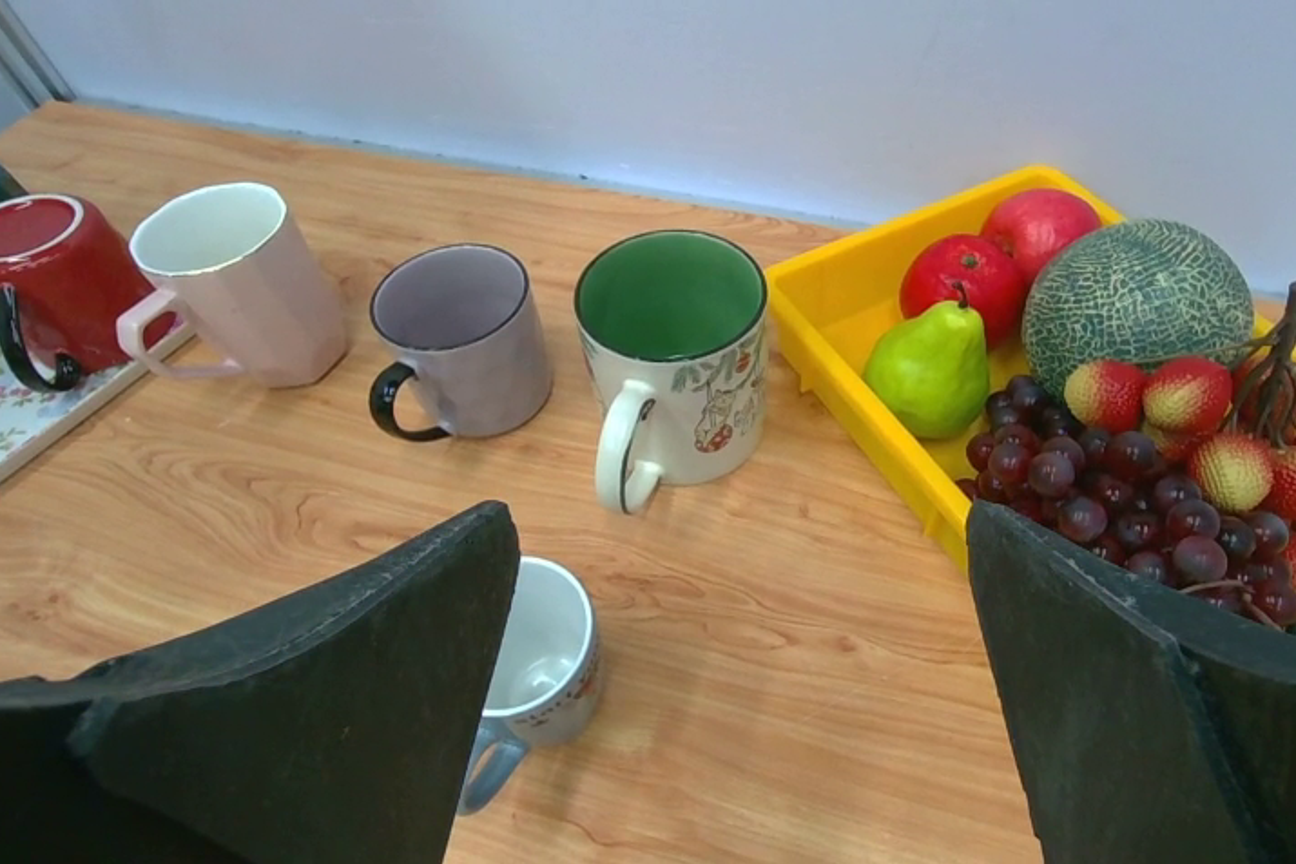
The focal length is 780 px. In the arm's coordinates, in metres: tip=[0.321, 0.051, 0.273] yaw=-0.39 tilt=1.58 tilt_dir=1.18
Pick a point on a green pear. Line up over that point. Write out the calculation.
Green pear: pixel (928, 366)
Going straight down, the gripper lands at: (734, 841)
Error right in the image ≈ 0.105 m
Error up in the image ≈ 0.224 m
Image right, in the arm's axes = (cos(yaw), sin(yaw)) = (cos(-0.39), sin(-0.39)) = (0.925, -0.380)
Image up, in the arm's axes = (-sin(yaw), cos(yaw)) = (0.380, 0.925)
Move = error right × image right + error up × image up = 0.105 × (0.925, -0.380) + 0.224 × (0.380, 0.925) = (0.182, 0.167) m
Target = tip + move = (0.321, 0.051) + (0.182, 0.167) = (0.503, 0.218) m
Length of the move = √(0.182² + 0.167²) = 0.247 m
Lined up before moving (within 0.02 m)? 0.247 ≥ 0.02, so no
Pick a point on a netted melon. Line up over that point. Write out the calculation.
Netted melon: pixel (1137, 297)
Going straight down, the gripper lands at: (734, 841)
Error right in the image ≈ 0.205 m
Error up in the image ≈ 0.227 m
Image right, in the arm's axes = (cos(yaw), sin(yaw)) = (cos(-0.39), sin(-0.39)) = (0.925, -0.380)
Image up, in the arm's axes = (-sin(yaw), cos(yaw)) = (0.380, 0.925)
Move = error right × image right + error up × image up = 0.205 × (0.925, -0.380) + 0.227 × (0.380, 0.925) = (0.276, 0.132) m
Target = tip + move = (0.321, 0.051) + (0.276, 0.132) = (0.597, 0.183) m
Length of the move = √(0.276² + 0.132²) = 0.306 m
Lined up before moving (within 0.02 m)? 0.306 ≥ 0.02, so no
